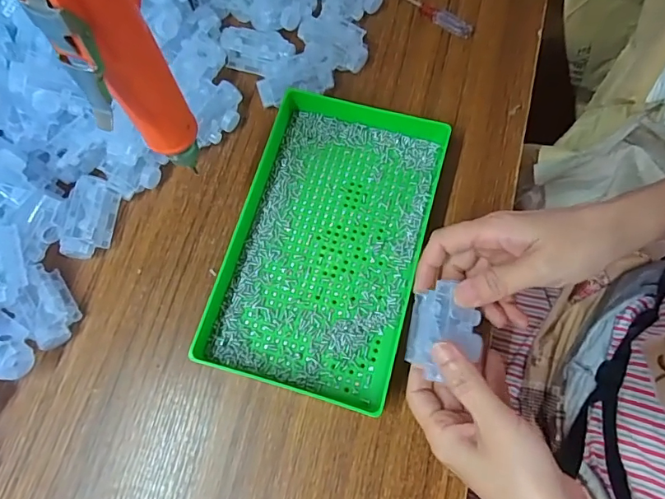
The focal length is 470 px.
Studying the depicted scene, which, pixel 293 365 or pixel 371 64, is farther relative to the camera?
pixel 371 64

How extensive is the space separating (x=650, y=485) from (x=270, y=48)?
17.80 inches

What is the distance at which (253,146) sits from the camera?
435mm

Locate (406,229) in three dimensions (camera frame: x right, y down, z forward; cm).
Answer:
(6.1, -1.7, 39.2)

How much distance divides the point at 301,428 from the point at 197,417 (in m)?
0.082

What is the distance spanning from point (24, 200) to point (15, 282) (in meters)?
0.065

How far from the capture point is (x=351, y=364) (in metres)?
0.362

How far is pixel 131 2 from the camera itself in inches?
8.46

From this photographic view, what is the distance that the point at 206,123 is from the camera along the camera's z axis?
419 mm

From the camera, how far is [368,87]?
0.443 meters

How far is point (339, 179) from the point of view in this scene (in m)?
0.409

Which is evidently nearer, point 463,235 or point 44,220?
point 463,235

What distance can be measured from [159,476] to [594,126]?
0.565 meters

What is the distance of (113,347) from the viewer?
0.383 metres

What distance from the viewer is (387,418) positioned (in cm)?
36.3

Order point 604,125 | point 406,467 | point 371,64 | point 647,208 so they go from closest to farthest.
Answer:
point 647,208 < point 406,467 < point 371,64 < point 604,125

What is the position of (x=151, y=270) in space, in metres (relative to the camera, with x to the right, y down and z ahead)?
(-0.155, 0.018, 0.401)

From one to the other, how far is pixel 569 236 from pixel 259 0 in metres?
0.338

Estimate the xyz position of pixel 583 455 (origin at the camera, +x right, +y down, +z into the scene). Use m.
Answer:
(0.205, 0.169, 0.387)

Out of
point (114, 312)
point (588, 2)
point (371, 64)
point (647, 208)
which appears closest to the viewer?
point (647, 208)

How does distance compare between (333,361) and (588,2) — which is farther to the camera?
(588,2)

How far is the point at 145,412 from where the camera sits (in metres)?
0.367

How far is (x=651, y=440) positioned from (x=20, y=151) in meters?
0.525
